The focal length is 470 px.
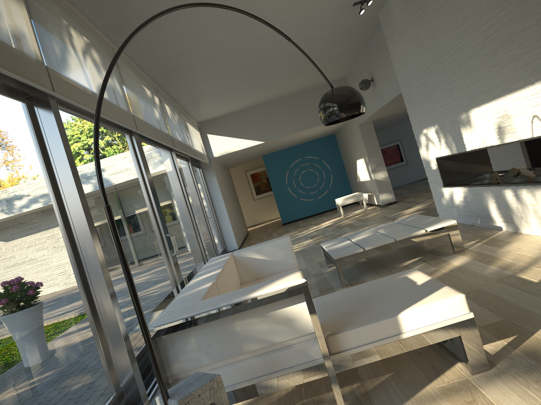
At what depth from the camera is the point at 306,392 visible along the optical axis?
2497 millimetres

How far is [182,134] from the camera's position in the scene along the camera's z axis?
25.9 ft

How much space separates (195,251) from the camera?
6.31 metres

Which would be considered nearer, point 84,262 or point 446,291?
point 446,291

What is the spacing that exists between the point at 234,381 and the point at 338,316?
0.61 m

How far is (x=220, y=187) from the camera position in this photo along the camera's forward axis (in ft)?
35.3

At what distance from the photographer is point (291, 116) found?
10608 mm

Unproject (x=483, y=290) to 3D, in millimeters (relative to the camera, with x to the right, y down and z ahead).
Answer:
(1475, 650, 3240)

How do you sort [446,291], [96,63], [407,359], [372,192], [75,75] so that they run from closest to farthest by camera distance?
1. [446,291]
2. [407,359]
3. [75,75]
4. [96,63]
5. [372,192]

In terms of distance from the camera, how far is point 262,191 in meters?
17.9

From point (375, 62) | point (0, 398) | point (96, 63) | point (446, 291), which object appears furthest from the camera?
point (375, 62)

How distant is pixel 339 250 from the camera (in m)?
4.76

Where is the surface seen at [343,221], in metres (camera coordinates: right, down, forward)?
(1.60, 0.54, 10.28)

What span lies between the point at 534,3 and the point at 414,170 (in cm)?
1215

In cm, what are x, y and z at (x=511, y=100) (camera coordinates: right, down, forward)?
(205, -82, 397)

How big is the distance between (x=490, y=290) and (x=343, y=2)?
13.2ft

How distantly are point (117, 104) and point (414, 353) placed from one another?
11.0ft

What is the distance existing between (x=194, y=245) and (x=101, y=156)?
2859 mm

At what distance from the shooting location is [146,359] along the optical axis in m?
2.16

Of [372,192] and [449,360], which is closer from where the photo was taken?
[449,360]

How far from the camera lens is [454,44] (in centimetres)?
468

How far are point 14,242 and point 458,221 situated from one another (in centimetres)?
518
